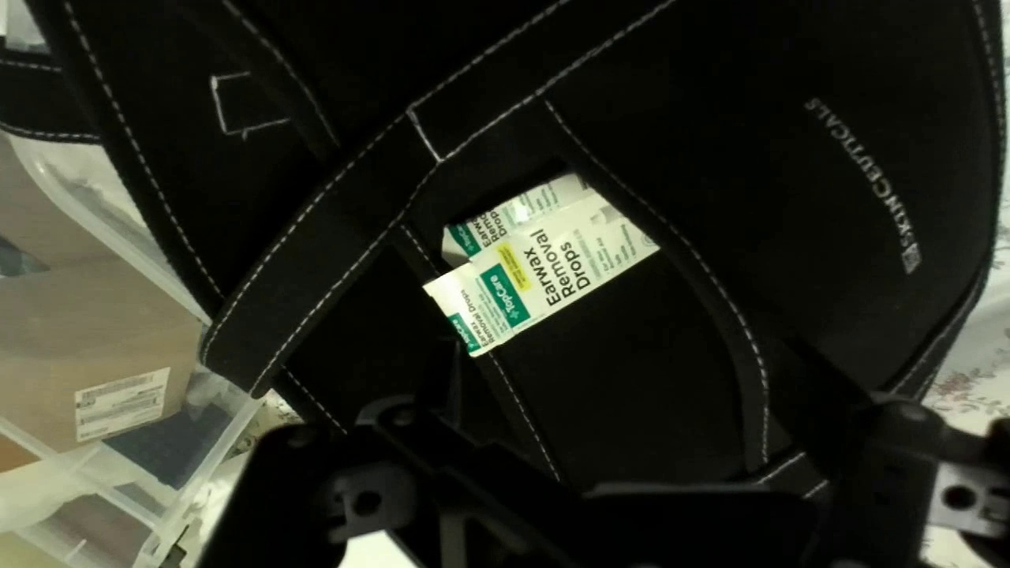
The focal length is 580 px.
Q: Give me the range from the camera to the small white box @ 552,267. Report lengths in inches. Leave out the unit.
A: 9.8
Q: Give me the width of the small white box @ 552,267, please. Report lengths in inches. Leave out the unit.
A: 1.6
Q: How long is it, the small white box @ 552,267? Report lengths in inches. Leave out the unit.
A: 3.5
